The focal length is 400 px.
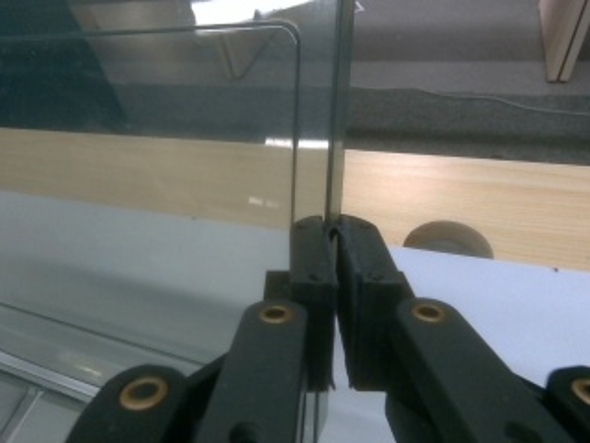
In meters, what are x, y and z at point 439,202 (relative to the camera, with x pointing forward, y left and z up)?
(0.255, -0.092, 0.012)

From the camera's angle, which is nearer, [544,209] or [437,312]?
[437,312]

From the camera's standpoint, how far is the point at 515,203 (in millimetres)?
245

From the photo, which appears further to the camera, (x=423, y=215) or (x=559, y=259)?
(x=423, y=215)

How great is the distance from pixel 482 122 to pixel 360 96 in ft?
1.431

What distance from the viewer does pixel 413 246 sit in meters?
0.237

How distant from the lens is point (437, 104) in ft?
4.534

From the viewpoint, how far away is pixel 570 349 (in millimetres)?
166

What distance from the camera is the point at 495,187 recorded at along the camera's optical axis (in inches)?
10.06

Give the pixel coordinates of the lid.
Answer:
(133, 185)

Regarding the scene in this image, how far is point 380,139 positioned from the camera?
51.72 inches

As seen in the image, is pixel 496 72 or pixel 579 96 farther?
pixel 496 72

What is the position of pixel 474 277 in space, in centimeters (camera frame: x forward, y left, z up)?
(19.4, -8.7, -2.7)

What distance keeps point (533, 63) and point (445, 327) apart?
1.718 metres

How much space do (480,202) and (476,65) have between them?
4.866ft

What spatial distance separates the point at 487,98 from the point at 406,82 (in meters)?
0.297

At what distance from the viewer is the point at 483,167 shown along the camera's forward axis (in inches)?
10.55

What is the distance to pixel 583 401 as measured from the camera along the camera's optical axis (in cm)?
5.4
